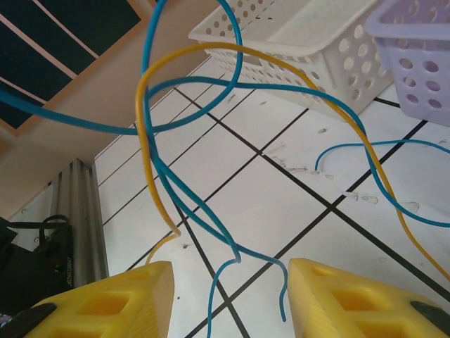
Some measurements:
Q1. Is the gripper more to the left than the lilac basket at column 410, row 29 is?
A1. Yes.

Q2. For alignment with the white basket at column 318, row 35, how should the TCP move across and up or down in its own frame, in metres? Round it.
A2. Right 0.12 metres, up 0.07 metres.

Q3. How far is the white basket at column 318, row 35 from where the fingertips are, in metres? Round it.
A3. Around 0.35 metres.

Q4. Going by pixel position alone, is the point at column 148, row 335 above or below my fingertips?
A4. Below.

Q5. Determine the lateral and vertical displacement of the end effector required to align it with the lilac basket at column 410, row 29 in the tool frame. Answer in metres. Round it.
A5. Right 0.10 metres, up 0.07 metres.

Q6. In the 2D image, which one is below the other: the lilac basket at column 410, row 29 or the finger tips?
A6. The finger tips.

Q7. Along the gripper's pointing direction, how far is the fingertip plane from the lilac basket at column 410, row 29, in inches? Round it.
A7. Around 4 inches.

